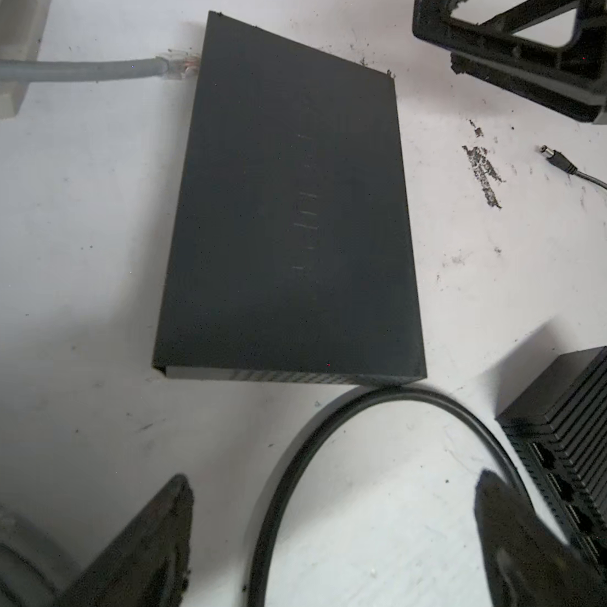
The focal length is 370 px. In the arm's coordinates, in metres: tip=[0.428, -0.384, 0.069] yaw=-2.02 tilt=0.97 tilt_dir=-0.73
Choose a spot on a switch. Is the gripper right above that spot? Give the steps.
Switch: pixel (292, 213)
Going straight down, the gripper lands at: (275, 484)
Gap right in the picture ≈ -0.006 m (measured in the arm's xy plane; from this camera angle, the point appears right of the landing spot)
Gap up in the picture ≈ 0.095 m
Picture right, in the arm's axes = (cos(yaw), sin(yaw)) = (cos(-2.02), sin(-2.02)) = (-0.434, -0.901)
Picture up, in the arm's axes = (-sin(yaw), cos(yaw)) = (0.901, -0.434)
Move = gap right * picture right + gap up * picture up = -0.006 * (-0.434, -0.901) + 0.095 * (0.901, -0.434) = (0.088, -0.036) m
Goal = tip + move = (0.428, -0.384) + (0.088, -0.036) = (0.516, -0.420) m
Length of the move = sqrt(0.088^2 + (-0.036)^2) = 0.095 m
Lined up (within 0.02 m)? 0.095 >= 0.02, so no
